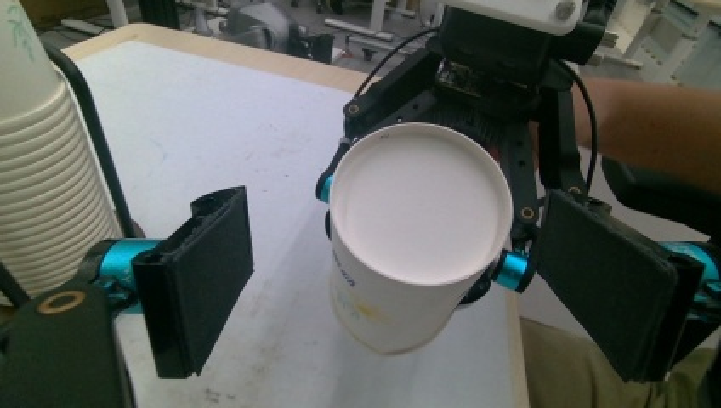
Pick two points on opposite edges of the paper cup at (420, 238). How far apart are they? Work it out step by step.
Real size ≈ 4.8 cm
Edges: (332, 238), (505, 238)
Apparent size = 505 - 332 = 173 px
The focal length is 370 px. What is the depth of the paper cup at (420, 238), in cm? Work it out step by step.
Distance from the camera = focal length · real size / apparent size = 370 · 4.8 / 173 = 10.3 cm
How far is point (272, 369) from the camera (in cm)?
20.5
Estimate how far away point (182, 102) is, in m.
0.406
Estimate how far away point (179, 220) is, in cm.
27.8
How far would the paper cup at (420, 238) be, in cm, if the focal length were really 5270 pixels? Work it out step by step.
Distance from the camera = focal length · real size / apparent size = 5270 · 4.8 / 173 = 146.2 cm
